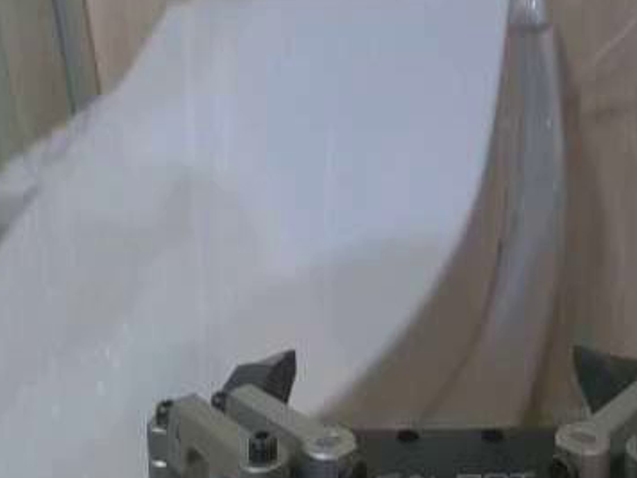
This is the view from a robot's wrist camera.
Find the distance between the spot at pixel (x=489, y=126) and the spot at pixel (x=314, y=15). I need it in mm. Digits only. 226
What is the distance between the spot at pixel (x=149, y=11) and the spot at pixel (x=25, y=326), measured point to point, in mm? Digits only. 724
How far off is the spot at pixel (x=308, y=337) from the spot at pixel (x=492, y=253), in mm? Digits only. 165
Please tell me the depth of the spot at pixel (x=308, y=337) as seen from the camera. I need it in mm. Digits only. 341
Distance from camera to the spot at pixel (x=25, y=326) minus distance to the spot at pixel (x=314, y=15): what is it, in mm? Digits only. -167
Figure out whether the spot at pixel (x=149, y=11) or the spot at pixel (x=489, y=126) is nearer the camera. spot at pixel (x=489, y=126)
